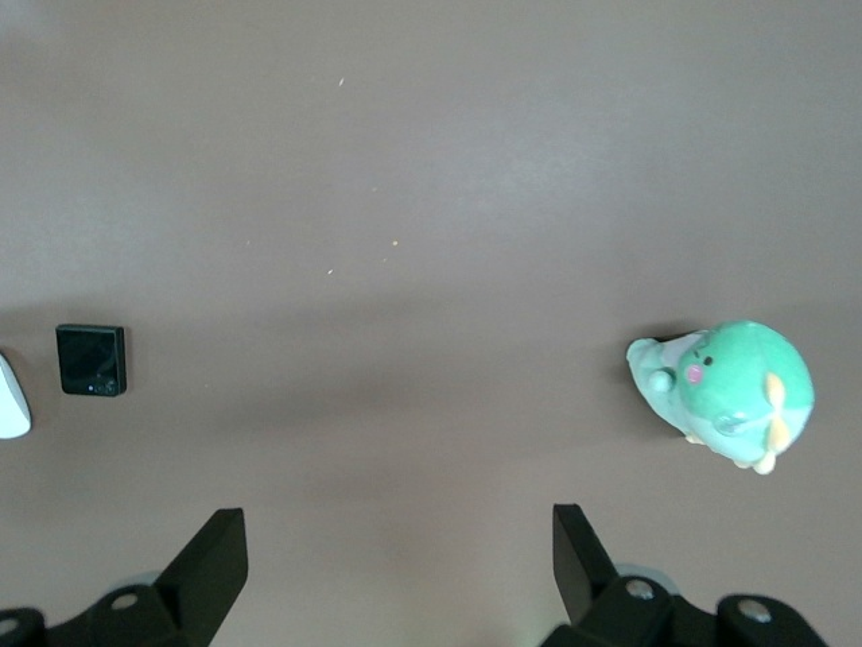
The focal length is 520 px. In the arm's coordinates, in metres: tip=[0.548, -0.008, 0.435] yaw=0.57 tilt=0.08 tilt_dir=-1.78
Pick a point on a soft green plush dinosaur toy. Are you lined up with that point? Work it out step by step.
Soft green plush dinosaur toy: pixel (732, 384)
Spot straight below the gripper: (443, 311)
Error right in the picture ≈ 0.245 m
Error up in the picture ≈ -0.037 m
Picture right, in the arm's axes = (cos(yaw), sin(yaw)) = (cos(0.57), sin(0.57)) = (0.842, 0.540)
Picture up, in the arm's axes = (-sin(yaw), cos(yaw)) = (-0.540, 0.842)
Move = error right × picture right + error up × picture up = 0.245 × (0.842, 0.540) + (-0.037) × (-0.540, 0.842) = (0.226, 0.101) m
Target = tip + move = (0.548, -0.008) + (0.226, 0.101) = (0.774, 0.093) m
Distance to move = √(0.226² + 0.101²) = 0.248 m
Lined up (within 0.02 m)? 0.248 ≥ 0.02, so no
